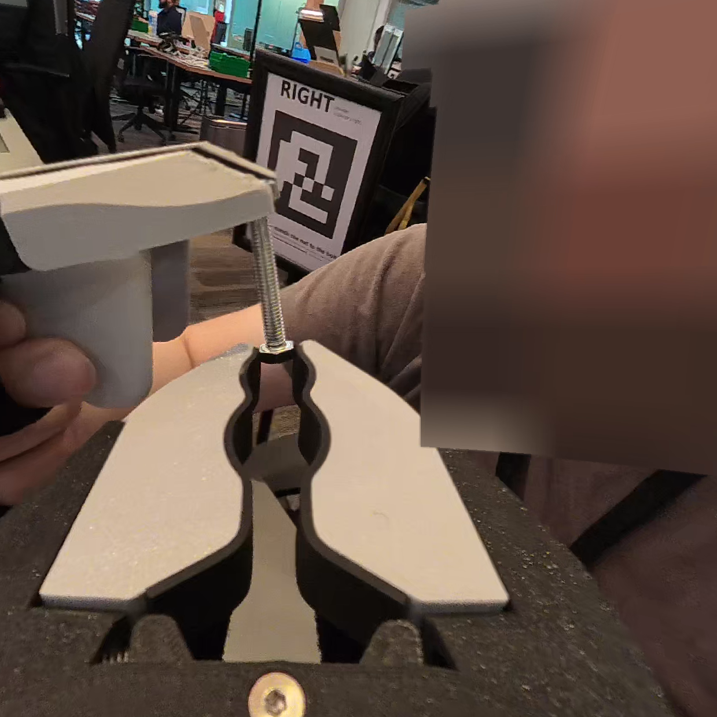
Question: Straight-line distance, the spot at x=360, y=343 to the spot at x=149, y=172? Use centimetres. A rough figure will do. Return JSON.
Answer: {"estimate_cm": 28}

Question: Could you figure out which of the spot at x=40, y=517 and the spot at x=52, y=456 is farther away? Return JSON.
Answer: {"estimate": "spot at x=52, y=456"}

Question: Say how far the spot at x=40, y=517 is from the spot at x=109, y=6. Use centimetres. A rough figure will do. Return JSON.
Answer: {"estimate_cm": 251}

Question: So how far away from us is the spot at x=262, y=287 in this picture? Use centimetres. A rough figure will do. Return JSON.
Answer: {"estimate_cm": 12}

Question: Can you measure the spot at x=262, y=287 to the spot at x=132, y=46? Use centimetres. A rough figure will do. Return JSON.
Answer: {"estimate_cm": 543}

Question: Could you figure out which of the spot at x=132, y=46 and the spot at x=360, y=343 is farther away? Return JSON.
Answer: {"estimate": "spot at x=132, y=46"}

